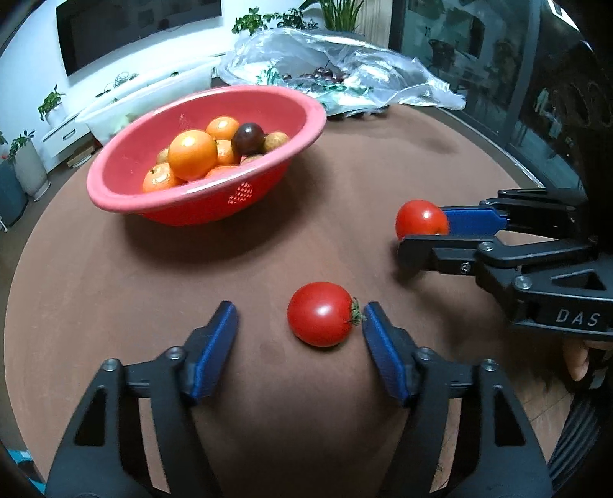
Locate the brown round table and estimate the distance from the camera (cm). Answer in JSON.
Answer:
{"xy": [364, 161], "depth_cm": 25.0}

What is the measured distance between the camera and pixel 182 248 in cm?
17.3

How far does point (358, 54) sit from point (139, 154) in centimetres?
36.1

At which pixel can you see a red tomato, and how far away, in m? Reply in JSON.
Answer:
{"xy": [320, 314], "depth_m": 0.114}

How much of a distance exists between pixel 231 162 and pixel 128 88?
1.262 feet

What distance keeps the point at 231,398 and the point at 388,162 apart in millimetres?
272

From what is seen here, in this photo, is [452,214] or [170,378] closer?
[170,378]

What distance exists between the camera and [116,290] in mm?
146

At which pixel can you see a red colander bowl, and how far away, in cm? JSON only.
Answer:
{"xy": [184, 211], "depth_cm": 13.7}

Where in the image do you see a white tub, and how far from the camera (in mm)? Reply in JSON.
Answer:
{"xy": [153, 92], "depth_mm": 194}

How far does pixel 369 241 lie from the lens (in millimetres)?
183

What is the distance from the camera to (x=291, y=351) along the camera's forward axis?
5.16 inches

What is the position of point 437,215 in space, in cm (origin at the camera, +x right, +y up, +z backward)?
(8.9, 2.0, -13.3)

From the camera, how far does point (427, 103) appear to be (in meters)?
0.230

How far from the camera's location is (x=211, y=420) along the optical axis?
10.1 cm

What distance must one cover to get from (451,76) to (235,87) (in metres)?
2.801

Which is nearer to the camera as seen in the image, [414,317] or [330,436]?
[330,436]

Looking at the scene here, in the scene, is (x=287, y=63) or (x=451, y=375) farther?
(x=287, y=63)

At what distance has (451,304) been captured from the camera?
14.8 centimetres

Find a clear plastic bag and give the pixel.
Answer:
(345, 65)

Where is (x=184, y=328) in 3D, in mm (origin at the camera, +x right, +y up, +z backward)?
(-75, -53, -135)

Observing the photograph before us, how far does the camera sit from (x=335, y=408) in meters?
0.110
